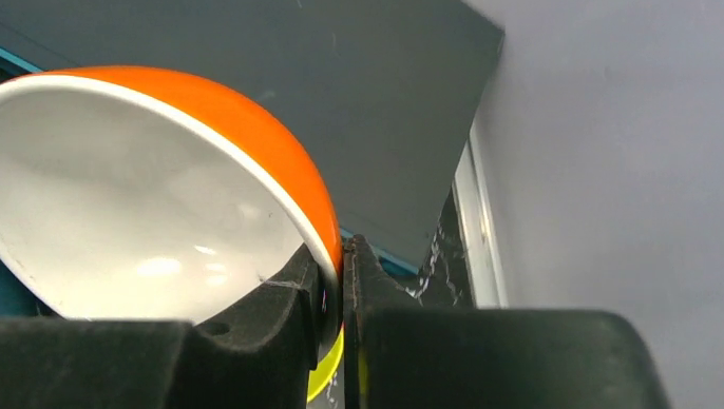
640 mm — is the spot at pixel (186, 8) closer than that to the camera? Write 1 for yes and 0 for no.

1

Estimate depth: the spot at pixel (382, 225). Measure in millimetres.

about 395 mm

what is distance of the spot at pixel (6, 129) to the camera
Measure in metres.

about 0.126 m

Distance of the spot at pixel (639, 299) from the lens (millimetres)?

about 377 mm

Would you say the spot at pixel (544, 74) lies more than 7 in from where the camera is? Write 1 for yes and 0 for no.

1

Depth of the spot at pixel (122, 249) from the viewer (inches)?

about 6.7 in

